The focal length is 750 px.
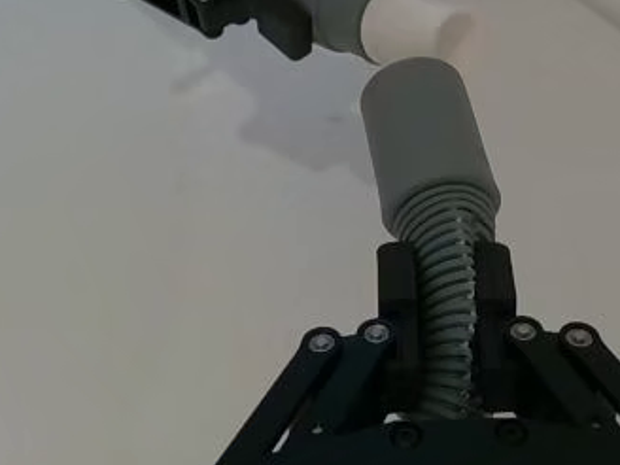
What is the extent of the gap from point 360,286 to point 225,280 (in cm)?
6.7

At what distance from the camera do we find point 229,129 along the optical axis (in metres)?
0.467

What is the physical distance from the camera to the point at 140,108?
19.41 inches

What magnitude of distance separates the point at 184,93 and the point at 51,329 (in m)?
0.192

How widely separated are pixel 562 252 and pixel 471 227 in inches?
9.96

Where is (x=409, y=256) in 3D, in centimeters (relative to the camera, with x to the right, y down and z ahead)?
(2.2, 0.5, 16.2)

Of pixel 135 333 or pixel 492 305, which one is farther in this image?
pixel 135 333

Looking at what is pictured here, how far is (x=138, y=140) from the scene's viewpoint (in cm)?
47.0

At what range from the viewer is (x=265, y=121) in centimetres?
46.9

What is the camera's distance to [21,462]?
32.2 centimetres

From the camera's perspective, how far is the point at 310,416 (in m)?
0.137

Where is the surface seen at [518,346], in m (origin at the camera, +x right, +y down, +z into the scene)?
(0.040, 0.022, 0.141)

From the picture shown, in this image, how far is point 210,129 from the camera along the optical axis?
18.46 inches

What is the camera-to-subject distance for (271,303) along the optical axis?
0.366 meters

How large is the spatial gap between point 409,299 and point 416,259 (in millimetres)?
13

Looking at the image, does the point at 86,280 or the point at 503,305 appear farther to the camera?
the point at 86,280

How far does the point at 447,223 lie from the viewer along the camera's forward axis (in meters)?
0.165

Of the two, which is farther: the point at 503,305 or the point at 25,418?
the point at 25,418

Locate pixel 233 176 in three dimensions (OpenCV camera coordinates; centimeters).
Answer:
(-4.3, -3.3, 43.7)

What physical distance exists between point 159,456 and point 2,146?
0.830ft
